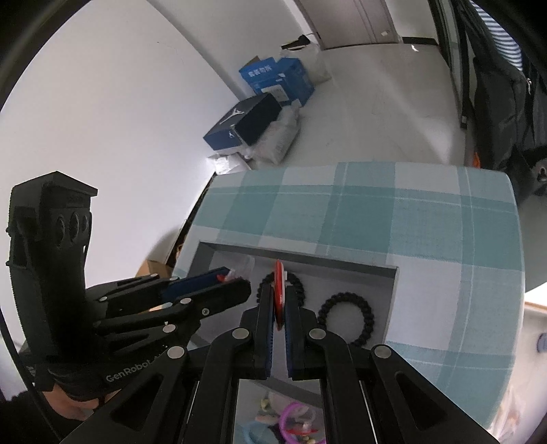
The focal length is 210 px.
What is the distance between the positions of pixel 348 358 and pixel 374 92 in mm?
1326

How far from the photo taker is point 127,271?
2.624 feet

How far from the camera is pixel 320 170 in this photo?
0.248 meters

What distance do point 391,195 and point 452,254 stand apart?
0.285 ft

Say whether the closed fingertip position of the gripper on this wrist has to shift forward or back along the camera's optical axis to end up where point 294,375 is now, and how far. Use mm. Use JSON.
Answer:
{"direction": "back", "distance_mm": 67}

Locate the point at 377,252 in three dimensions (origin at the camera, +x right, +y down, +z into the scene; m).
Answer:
(0.090, 0.014, 0.178)

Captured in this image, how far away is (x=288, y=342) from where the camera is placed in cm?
7.5

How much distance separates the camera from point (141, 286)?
0.134 meters

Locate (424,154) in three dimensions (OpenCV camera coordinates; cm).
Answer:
(56.4, -31.9, 63.1)

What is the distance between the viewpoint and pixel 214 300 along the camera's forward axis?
124 millimetres

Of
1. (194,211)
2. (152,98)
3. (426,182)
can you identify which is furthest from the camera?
(194,211)

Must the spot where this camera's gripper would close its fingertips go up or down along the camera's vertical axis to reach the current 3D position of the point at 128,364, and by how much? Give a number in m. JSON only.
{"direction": "down", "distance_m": 0.022}

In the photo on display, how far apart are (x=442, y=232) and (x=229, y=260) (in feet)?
0.717

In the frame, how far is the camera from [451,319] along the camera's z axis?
0.119 m

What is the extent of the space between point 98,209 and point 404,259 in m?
1.006

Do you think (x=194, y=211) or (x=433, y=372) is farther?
(x=194, y=211)

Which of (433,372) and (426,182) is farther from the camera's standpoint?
(426,182)

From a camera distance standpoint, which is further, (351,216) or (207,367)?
(351,216)

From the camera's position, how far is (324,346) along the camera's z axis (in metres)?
0.068

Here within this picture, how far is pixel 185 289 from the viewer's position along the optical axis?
0.140 metres

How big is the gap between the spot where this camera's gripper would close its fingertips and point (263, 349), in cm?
5.9

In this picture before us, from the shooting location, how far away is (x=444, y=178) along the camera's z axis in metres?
0.165

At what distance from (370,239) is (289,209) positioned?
10.2 centimetres

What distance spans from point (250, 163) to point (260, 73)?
59.1 cm

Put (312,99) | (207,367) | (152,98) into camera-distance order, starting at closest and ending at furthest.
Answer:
(207,367) < (152,98) < (312,99)

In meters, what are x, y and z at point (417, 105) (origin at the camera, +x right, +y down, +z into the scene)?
(0.699, -0.667, 0.736)

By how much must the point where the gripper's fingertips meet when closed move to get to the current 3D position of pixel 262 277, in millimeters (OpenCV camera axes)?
(-19, 7, 93)
